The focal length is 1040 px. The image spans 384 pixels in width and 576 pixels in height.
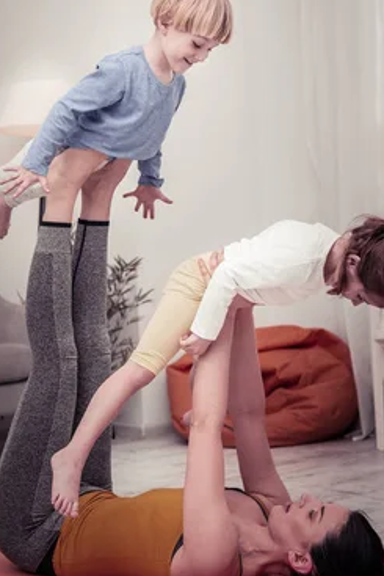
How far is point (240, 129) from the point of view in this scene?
525cm

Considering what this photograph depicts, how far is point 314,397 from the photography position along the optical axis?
4.46 m

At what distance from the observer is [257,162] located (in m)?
5.27

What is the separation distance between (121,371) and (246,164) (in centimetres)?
309

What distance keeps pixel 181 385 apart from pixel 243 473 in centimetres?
216

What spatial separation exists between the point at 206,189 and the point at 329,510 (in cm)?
321

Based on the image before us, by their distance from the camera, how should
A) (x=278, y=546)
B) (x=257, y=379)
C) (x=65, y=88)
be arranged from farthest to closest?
(x=65, y=88), (x=257, y=379), (x=278, y=546)

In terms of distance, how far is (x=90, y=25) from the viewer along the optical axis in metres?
5.19

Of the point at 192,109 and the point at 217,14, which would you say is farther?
the point at 192,109

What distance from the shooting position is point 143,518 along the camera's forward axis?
2205 millimetres

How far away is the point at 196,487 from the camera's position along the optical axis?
6.85 ft

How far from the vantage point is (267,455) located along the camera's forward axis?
2511mm

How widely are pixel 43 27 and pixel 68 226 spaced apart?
3.01 m

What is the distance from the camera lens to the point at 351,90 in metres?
4.63

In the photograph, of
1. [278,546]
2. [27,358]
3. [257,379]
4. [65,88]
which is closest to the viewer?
[278,546]

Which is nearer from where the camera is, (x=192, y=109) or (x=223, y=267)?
(x=223, y=267)

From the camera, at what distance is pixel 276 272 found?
87.6 inches

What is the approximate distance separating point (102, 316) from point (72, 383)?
259 mm

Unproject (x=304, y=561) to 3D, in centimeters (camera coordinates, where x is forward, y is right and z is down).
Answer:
(206, 22, 53)

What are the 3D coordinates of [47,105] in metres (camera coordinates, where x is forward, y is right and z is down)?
(4.76, -0.66, -0.84)

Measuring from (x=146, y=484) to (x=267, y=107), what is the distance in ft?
7.44

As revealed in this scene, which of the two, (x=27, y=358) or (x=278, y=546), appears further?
(x=27, y=358)

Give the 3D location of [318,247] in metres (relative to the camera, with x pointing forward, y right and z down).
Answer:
(2.24, 0.27, -0.09)
